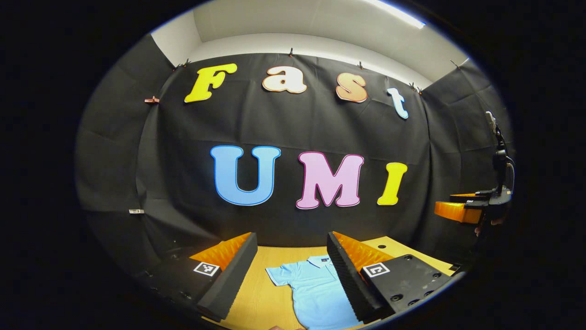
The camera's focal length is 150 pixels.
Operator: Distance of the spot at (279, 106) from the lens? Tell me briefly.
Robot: The spot at (279, 106) sits 71.5 cm from the camera.
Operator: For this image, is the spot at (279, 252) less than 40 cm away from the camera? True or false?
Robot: false
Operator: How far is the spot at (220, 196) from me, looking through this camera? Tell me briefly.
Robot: The spot at (220, 196) lies at roughly 68.6 cm from the camera.
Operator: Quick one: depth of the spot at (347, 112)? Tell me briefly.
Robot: From the viewpoint of this photo, the spot at (347, 112) is 75.3 cm away.
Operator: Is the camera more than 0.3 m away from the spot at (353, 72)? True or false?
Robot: true
